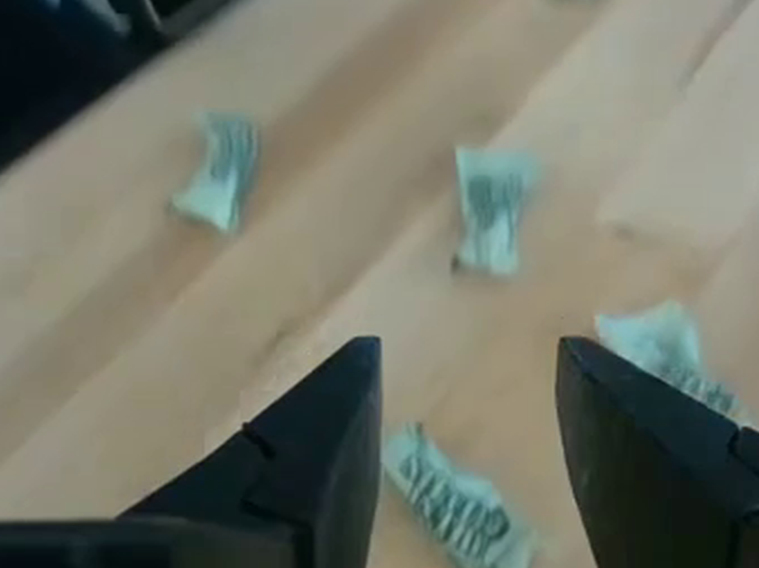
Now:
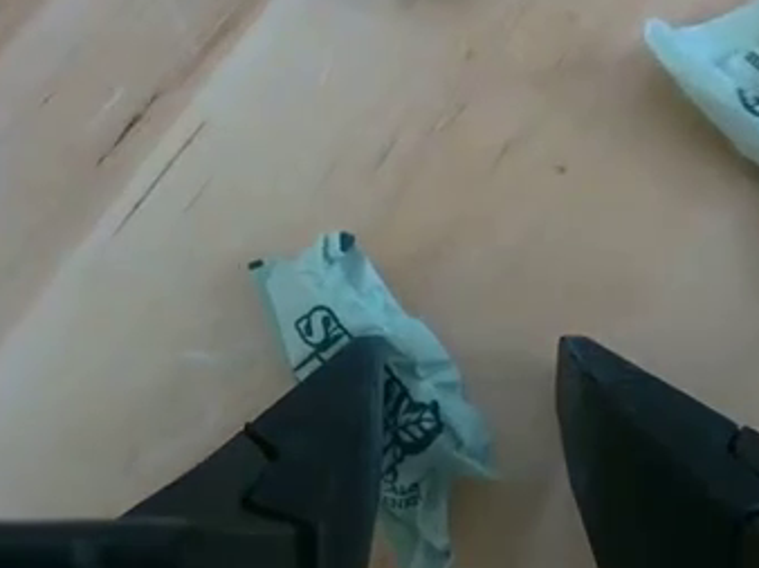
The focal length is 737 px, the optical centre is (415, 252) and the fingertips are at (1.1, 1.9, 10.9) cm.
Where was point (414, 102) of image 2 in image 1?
[457, 347]
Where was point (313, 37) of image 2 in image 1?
[396, 298]
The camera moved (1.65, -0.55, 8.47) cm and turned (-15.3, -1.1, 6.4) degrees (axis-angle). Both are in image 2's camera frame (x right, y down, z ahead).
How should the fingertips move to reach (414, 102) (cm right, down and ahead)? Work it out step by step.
Match in image 1: (457, 347)
Lens distortion: small
With the camera's turn undone = (457, 347) rotated by (15.3, 1.1, -6.4) degrees = (471, 143)
Disparity in x = 471 − 414 = 57 px
Pixels from centre = 471 − 415 = 56 px
Depth = (focal length × move right − pixels from centre × move ahead) / disparity = (737 × 1.65 − 56 × 8.47) / 57 = (1216.05 − 474.32) / 57 = 741.73 / 57 = 13.0 cm
Right of the camera = (x − centre x) × depth / focal length = (414 − 415) × 13.0 / 737 = 0.0 cm
Down from the camera = (y − centre y) × depth / focal length = (102 − 252) × 13.0 / 737 = -2.6 cm
Offset = (right, down, depth) − fingertips = (0.0, -2.6, 13.0) − (1.1, 1.9, 10.9) = (-1.1, -4.5, 2.1) cm
Between the fingers? no
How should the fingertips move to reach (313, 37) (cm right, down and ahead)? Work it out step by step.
Match in image 1: (396, 298)
Lens distortion: small
With the camera's turn undone = (396, 298) rotated by (15.3, 1.1, -6.4) degrees = (404, 101)
Disparity in x = 404 − 313 = 91 px
Pixels from centre = 404 − 415 = -11 px
Depth = (focal length × move right − pixels from centre × move ahead) / disparity = (737 × 1.65 − (-11) × 8.47) / 91 = (1216.05 − (-93.17)) / 91 = 1309.22 / 91 = 14.4 cm
Right of the camera = (x − centre x) × depth / focal length = (313 − 415) × 14.4 / 737 = -2.0 cm
Down from the camera = (y − centre y) × depth / focal length = (37 − 252) × 14.4 / 737 = -4.2 cm
Offset = (right, down, depth) − fingertips = (-2.0, -4.2, 14.4) − (1.1, 1.9, 10.9) = (-3.1, -6.1, 3.5) cm
Between the fingers? no
